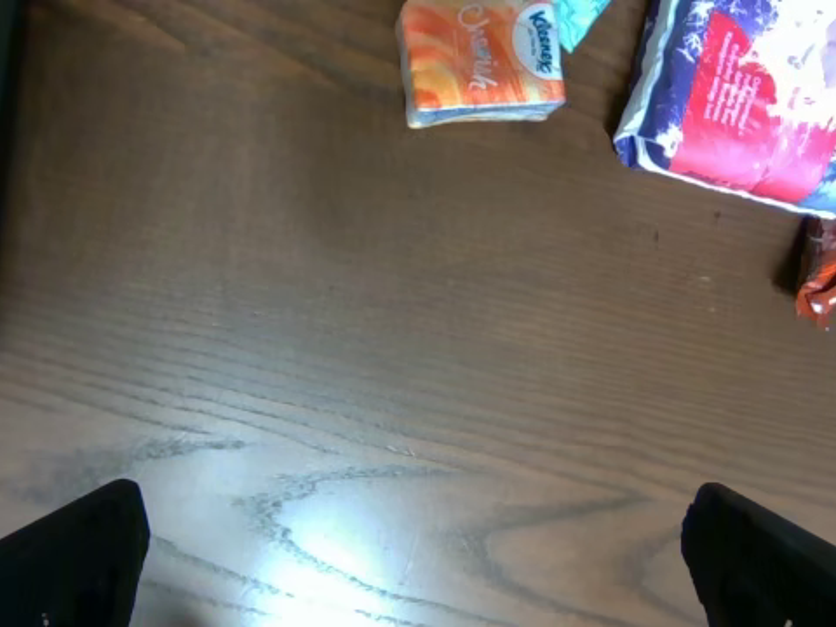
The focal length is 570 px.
tell me up or down in the wrist image to point at the orange glossy snack packet at (479, 46)
Answer: Up
Left or right of the claw is the orange glossy snack packet at (479, 46)?
Answer: Right
Estimate how far from the lens the orange glossy snack packet at (479, 46) is. In centimeters, please.
Answer: Roughly 25.6 cm
